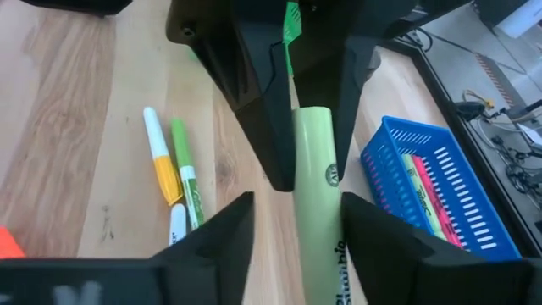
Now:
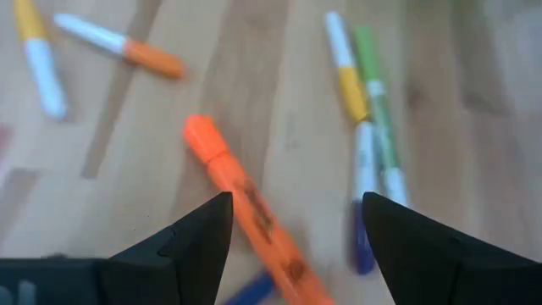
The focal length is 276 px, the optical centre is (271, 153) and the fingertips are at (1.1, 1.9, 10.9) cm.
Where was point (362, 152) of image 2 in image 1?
[174, 233]
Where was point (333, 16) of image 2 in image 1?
[149, 111]
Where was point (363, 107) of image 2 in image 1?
[177, 190]
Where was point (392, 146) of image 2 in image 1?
[201, 224]
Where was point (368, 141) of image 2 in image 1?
[181, 222]
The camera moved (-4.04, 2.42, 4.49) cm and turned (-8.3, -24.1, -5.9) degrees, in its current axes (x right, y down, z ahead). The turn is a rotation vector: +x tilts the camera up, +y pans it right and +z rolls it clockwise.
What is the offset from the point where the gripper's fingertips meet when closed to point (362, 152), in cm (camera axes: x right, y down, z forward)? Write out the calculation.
Same point in image 1: (174, 233)
Lens distortion: small
Corrected for the turn = (174, 233) rotated by (8.3, 24.1, 5.9) degrees = (290, 184)
Disparity in x = 290 - 362 = -72 px
Pixels from centre = 290 - 271 = 19 px
Depth = (focal length * move right - pixels from centre * move ahead) / disparity = (276 * (-4.04) - 19 * 4.49) / (-72) = (-1115.04 - 85.31) / (-72) = -1200.35 / (-72) = 16.7 cm
Right of the camera = (x - centre x) * depth / focal length = (362 - 271) * 16.7 / 276 = 5.5 cm
Down from the camera = (y - centre y) * depth / focal length = (152 - 153) * 16.7 / 276 = -0.1 cm
From the fingertips = (right, down, depth) - fingertips = (5.5, -0.1, 16.7) - (1.1, 1.9, 10.9) = (4.4, -2.0, 5.8) cm
Would closing now pinch that exact spot? no
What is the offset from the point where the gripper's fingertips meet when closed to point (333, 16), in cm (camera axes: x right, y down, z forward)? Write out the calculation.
Same point in image 1: (149, 111)
Lens distortion: small
Corrected for the turn = (149, 111) rotated by (8.3, 24.1, 5.9) degrees = (277, 68)
Disparity in x = 277 - 333 = -56 px
Pixels from centre = 277 - 271 = 6 px
Depth = (focal length * move right - pixels from centre * move ahead) / disparity = (276 * (-4.04) - 6 * 4.49) / (-56) = (-1115.04 - 26.94) / (-56) = -1141.98 / (-56) = 20.4 cm
Right of the camera = (x - centre x) * depth / focal length = (333 - 271) * 20.4 / 276 = 4.6 cm
Down from the camera = (y - centre y) * depth / focal length = (16 - 153) * 20.4 / 276 = -10.1 cm
From the fingertips = (right, down, depth) - fingertips = (4.6, -10.1, 20.4) - (1.1, 1.9, 10.9) = (3.5, -12.0, 9.5) cm
Would closing now pinch that exact spot? no
